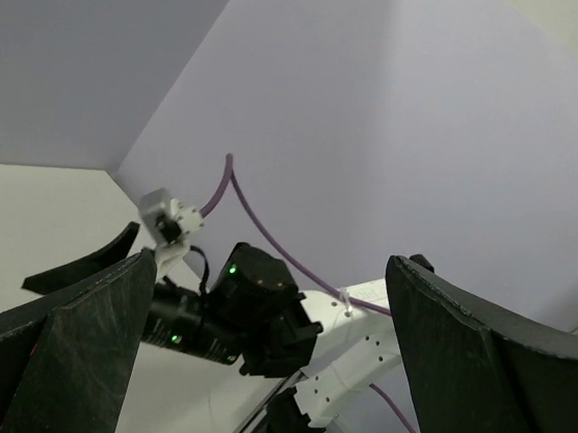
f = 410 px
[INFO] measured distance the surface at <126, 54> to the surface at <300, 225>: 53cm
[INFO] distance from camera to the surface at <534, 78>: 75cm
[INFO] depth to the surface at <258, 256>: 38cm
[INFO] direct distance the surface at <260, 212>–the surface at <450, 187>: 42cm
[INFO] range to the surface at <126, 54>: 86cm
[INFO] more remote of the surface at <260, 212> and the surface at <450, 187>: the surface at <260, 212>
